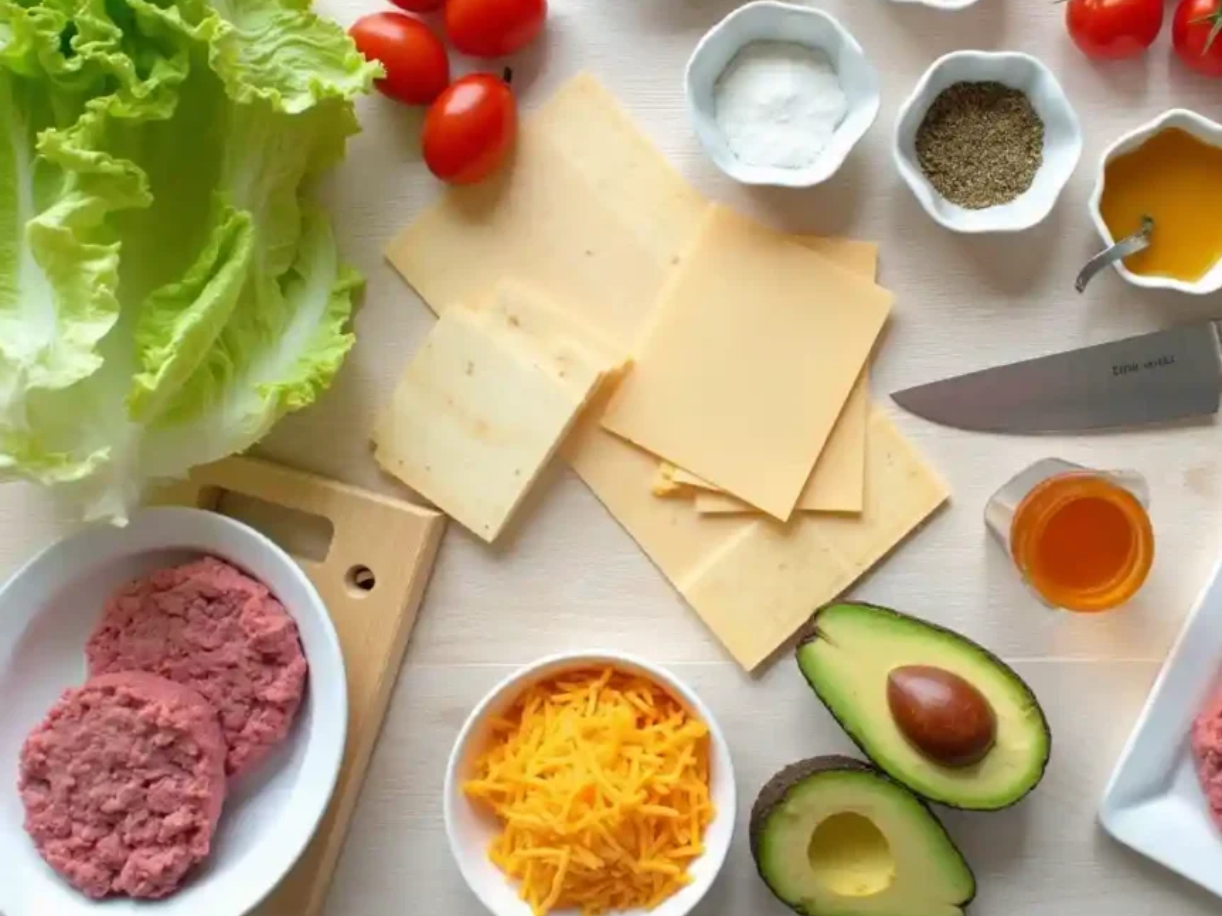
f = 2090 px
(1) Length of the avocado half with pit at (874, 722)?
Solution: 10.6 centimeters
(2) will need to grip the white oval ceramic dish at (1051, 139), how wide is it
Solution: 7.0 centimeters
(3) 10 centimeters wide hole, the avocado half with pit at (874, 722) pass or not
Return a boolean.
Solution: true
